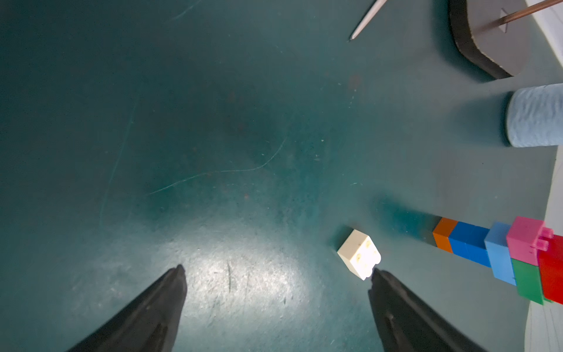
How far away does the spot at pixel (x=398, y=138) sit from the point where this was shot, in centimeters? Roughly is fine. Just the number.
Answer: 23
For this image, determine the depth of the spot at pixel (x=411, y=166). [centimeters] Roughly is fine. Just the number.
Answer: 25
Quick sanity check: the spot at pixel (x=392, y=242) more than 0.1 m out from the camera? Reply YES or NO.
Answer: YES
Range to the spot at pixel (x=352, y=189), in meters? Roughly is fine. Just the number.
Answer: 0.21
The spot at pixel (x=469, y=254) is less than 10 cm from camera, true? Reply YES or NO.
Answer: NO
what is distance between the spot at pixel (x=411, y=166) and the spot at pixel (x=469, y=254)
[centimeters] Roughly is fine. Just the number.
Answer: 13
